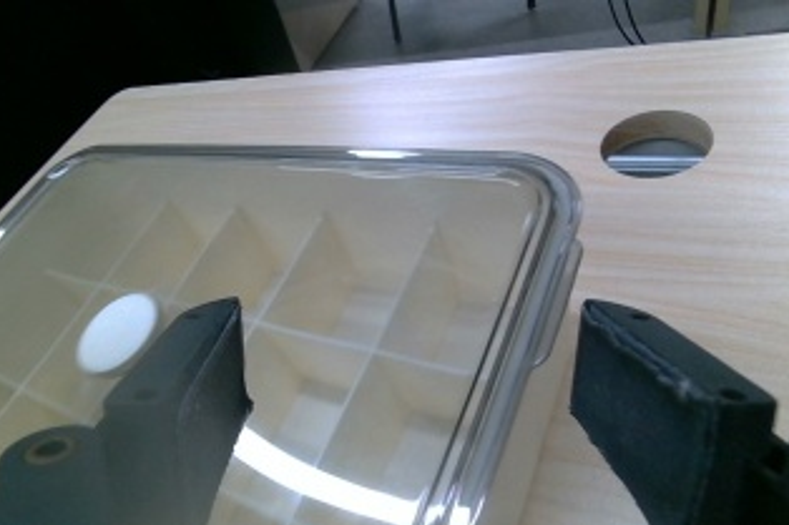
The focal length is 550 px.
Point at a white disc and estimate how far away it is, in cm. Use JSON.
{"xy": [119, 332], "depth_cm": 20.2}
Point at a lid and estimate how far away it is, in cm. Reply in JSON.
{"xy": [332, 252], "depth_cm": 25.7}
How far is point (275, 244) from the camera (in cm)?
28.9
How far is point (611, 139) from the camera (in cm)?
28.9
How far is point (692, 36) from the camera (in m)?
1.240
